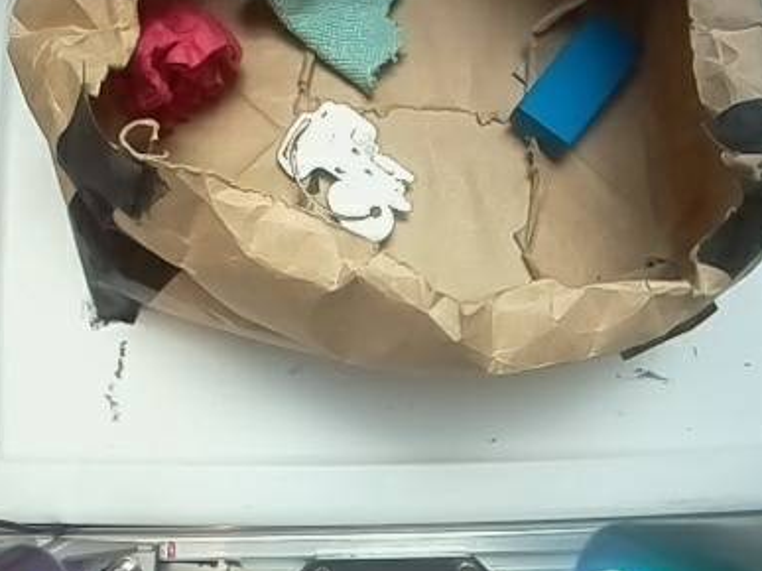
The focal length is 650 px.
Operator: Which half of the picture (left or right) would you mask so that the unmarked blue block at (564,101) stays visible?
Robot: left
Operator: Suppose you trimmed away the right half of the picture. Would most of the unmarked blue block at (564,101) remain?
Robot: no
